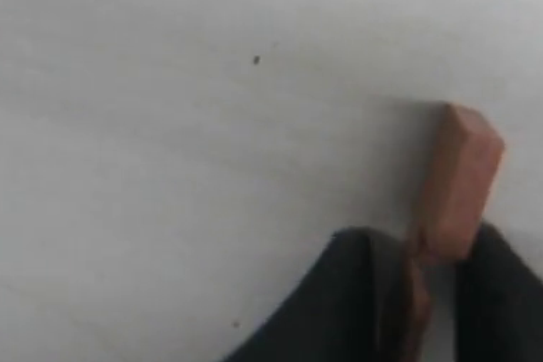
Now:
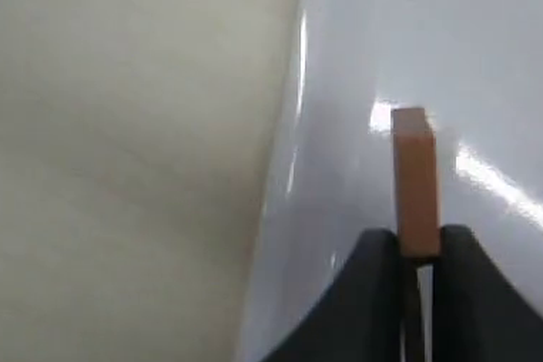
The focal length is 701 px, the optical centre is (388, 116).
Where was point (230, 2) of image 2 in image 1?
out of view
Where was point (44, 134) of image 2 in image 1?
out of view
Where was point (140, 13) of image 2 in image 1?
out of view
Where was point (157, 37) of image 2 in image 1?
out of view
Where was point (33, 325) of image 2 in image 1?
out of view
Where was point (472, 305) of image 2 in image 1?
on the gripper
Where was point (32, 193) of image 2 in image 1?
out of view
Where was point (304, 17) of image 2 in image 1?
out of view
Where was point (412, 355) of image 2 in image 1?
on the gripper
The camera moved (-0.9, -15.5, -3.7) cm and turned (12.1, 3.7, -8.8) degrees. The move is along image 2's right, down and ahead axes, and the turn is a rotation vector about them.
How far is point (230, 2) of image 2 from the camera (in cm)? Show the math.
Same point in image 1: out of view, so can't triangulate
Estimated depth ~ 16.6 cm
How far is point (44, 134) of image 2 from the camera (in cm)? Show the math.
Same point in image 1: out of view, so can't triangulate
Estimated depth ~ 16.1 cm
